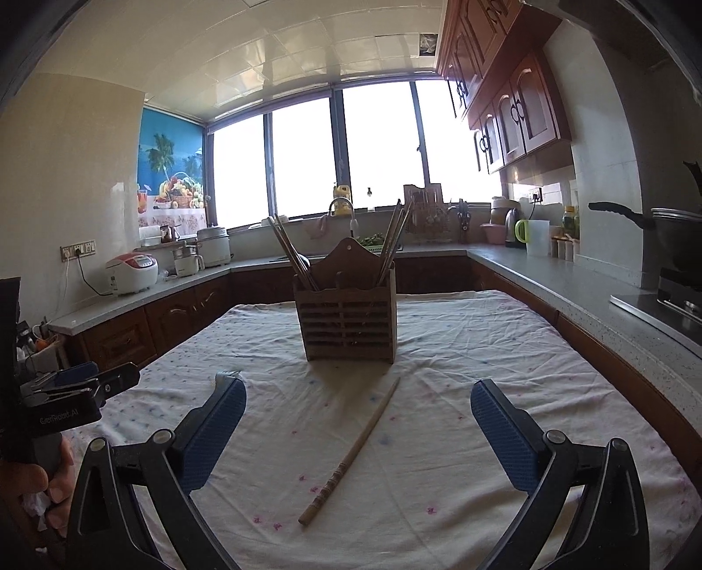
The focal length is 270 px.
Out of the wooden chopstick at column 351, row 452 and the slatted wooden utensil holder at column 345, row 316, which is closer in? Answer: The wooden chopstick.
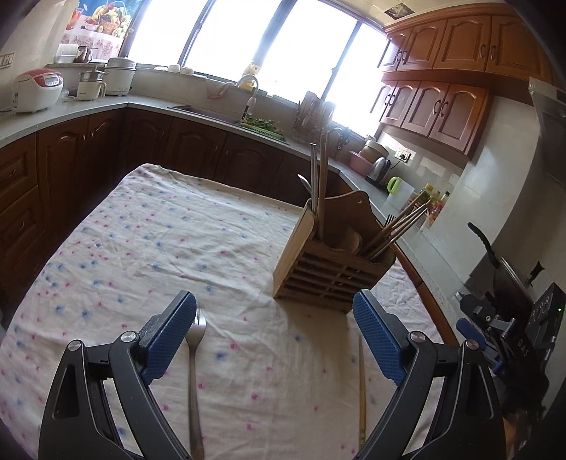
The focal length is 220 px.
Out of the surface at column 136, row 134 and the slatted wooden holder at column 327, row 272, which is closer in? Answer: The slatted wooden holder at column 327, row 272.
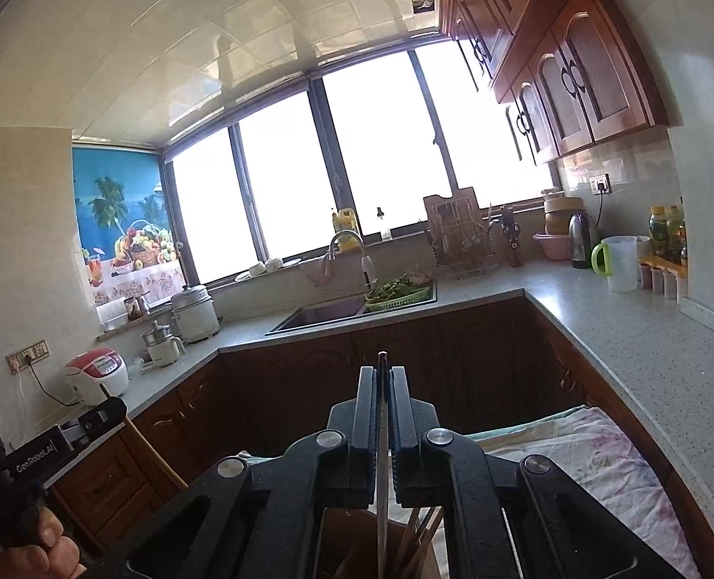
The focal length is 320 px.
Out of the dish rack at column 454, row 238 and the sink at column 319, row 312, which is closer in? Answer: The dish rack.
